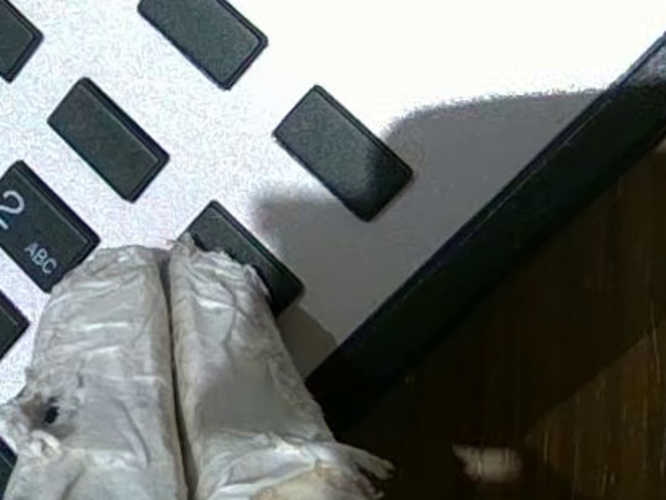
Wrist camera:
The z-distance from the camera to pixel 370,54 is 4.9 inches.
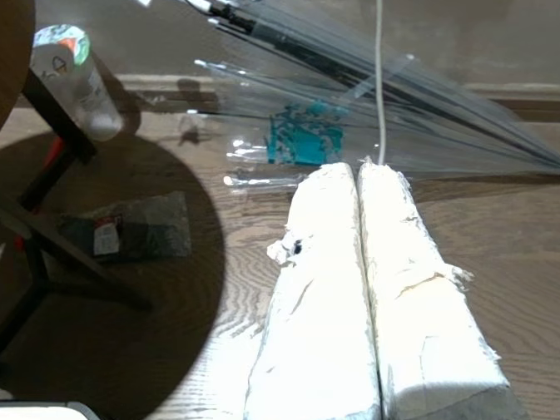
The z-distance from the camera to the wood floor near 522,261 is 29.8 inches.
